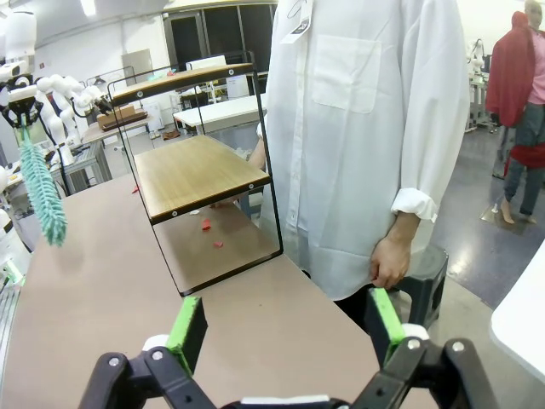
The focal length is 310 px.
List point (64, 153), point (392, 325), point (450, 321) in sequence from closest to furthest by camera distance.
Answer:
point (392, 325), point (450, 321), point (64, 153)

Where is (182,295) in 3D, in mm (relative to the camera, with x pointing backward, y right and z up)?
(-511, -159, -147)

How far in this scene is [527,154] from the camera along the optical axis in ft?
4.75

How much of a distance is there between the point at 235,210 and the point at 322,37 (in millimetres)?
452

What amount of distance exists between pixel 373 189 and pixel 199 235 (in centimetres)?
38.8

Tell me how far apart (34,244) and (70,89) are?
4.428 feet

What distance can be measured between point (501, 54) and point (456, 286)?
138.6 centimetres

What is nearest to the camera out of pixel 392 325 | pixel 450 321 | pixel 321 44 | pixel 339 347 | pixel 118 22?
pixel 392 325

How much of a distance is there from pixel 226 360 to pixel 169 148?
549mm

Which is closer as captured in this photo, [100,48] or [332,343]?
[332,343]

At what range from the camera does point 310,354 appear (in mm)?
382

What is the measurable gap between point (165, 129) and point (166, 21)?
7.250ft

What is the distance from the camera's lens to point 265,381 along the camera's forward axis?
0.35 m

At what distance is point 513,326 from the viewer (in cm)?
33.0

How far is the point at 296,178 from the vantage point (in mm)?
595

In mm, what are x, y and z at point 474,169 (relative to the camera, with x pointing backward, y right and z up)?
(-2467, 1918, 397)

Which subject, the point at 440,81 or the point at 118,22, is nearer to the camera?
the point at 440,81

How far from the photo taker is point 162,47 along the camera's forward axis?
522.6 centimetres

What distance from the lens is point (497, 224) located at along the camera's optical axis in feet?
5.67

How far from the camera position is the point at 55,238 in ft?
1.86

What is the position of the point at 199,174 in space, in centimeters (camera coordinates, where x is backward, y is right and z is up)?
(-56.0, -13.7, 7.0)

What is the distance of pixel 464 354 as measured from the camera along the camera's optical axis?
8.0cm

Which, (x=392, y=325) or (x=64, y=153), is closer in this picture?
(x=392, y=325)
